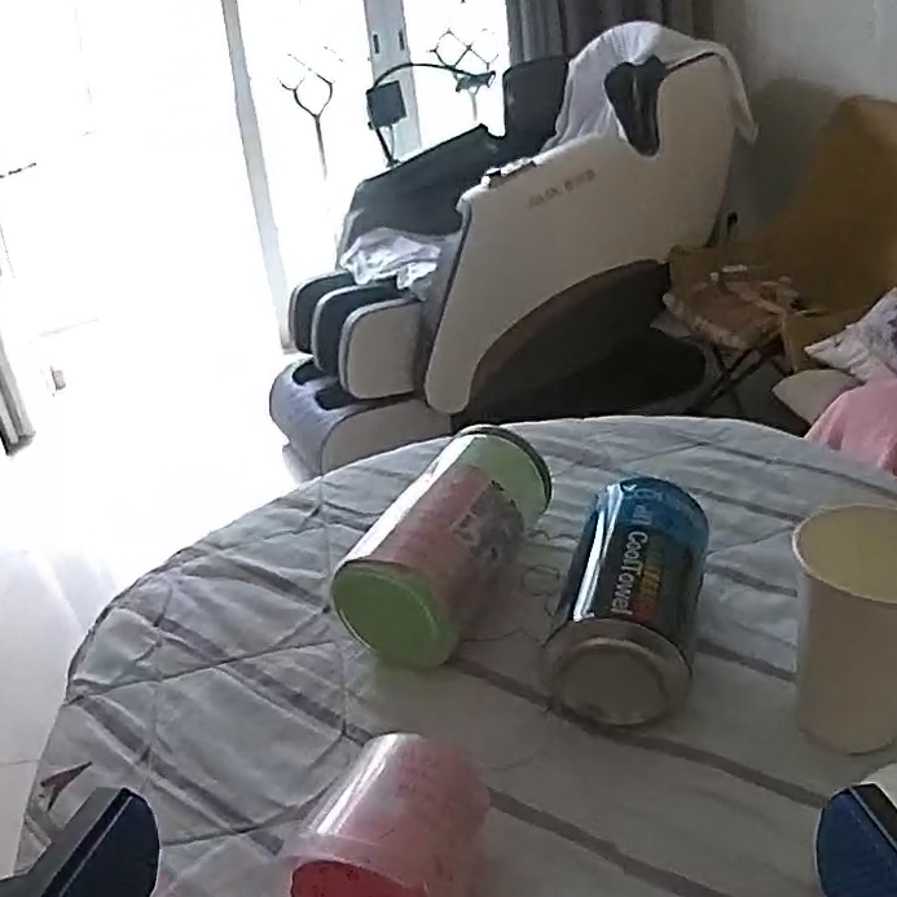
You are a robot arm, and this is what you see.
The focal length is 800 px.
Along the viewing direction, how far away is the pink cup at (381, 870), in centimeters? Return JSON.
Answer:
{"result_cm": 23}
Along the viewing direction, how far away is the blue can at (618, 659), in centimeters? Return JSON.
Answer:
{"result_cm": 32}
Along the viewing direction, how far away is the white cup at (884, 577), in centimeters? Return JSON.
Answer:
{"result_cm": 31}
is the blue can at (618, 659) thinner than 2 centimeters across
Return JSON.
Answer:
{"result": false}
